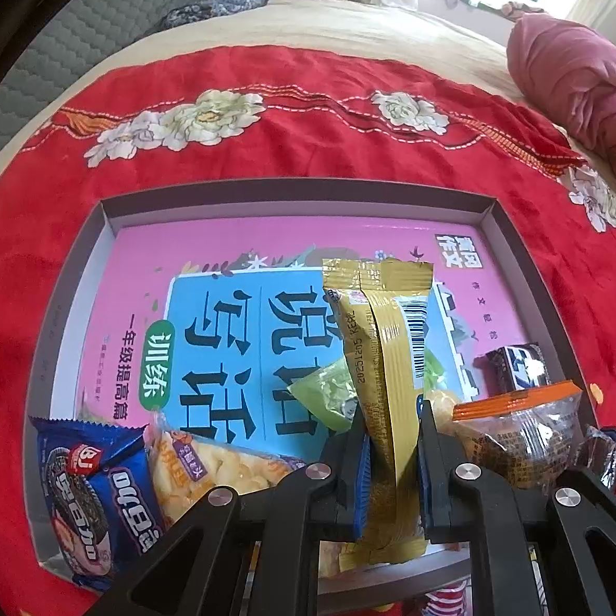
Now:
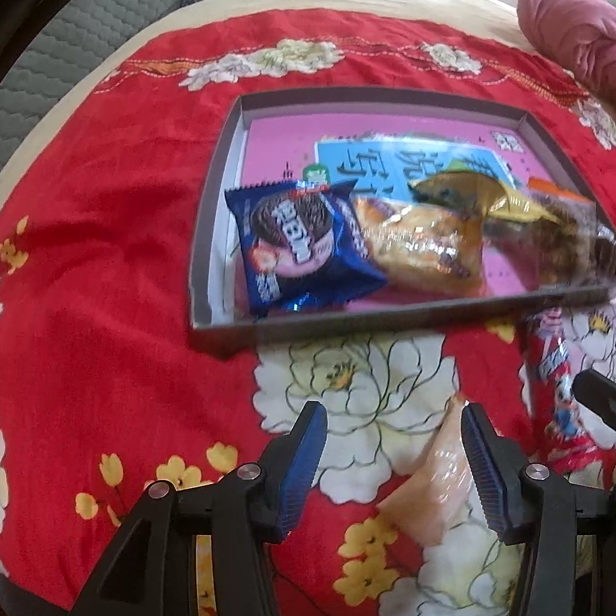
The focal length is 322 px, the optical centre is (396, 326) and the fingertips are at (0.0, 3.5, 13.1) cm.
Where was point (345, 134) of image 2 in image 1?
[215, 260]
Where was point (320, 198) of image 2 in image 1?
[88, 486]
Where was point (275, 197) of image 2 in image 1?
[58, 457]
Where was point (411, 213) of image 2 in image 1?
[230, 470]
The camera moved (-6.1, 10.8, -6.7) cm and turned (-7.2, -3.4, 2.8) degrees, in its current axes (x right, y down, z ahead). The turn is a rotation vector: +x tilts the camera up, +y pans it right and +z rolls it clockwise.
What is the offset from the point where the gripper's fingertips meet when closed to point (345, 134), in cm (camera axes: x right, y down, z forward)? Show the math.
Same point in image 1: (215, 260)
Lens distortion: too large to triangulate
Estimated depth: about 23.9 cm
Right of the camera: about -4.4 cm
Down from the camera: about -16.5 cm
Offset = (right, down, depth) - fingertips = (-4.4, -16.5, 23.9) - (0.0, 3.5, 13.1) = (-4.4, -20.0, 10.8) cm
Between the fingers? no
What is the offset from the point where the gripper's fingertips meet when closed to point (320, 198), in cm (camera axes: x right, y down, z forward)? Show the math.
Same point in image 1: (88, 486)
Lens distortion: too large to triangulate
Estimated depth: about 13.7 cm
Right of the camera: about -3.5 cm
Down from the camera: about -5.9 cm
Offset = (right, down, depth) - fingertips = (-3.5, -5.9, 13.7) - (0.0, 3.5, 13.1) = (-3.5, -9.4, 0.6) cm
Between the fingers? no
